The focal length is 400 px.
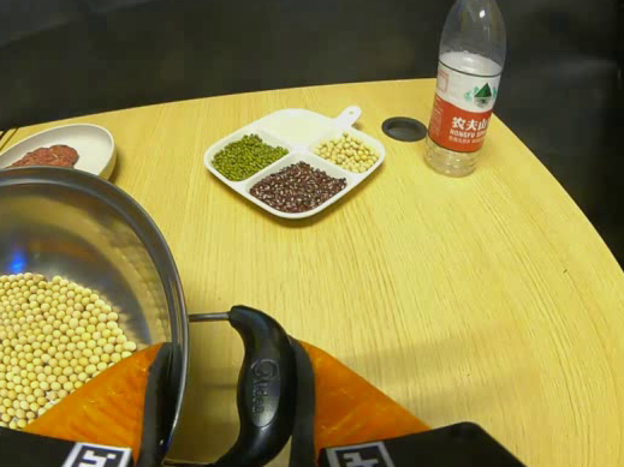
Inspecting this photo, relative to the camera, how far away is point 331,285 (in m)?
0.297

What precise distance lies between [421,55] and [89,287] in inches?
22.85

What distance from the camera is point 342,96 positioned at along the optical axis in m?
0.527

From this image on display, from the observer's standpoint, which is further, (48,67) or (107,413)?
(48,67)

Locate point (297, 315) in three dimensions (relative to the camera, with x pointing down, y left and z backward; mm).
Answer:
(68, 9, -278)

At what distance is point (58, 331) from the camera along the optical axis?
184 mm

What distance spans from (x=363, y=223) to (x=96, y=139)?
35.7 centimetres

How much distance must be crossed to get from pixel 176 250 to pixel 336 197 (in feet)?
0.494

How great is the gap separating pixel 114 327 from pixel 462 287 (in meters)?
0.248

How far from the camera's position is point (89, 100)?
1.679ft

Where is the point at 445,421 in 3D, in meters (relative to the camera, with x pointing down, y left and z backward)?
(0.139, -0.093, -0.213)

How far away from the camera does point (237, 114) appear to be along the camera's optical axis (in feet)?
1.635

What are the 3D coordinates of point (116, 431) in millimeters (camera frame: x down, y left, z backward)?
(61, 46, -79)

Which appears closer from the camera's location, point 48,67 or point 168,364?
point 168,364

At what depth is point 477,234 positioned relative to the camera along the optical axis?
0.327 m

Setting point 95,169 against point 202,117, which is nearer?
point 95,169

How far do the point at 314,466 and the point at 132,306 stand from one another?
0.153 metres

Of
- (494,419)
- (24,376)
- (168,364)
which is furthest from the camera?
(494,419)

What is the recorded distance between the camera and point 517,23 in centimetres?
48.3

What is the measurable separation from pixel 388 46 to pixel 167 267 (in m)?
0.534

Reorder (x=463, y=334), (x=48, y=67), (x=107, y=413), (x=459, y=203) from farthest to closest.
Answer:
(x=48, y=67) > (x=459, y=203) > (x=463, y=334) > (x=107, y=413)

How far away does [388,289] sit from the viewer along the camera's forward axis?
0.292 meters

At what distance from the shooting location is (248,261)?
1.035ft
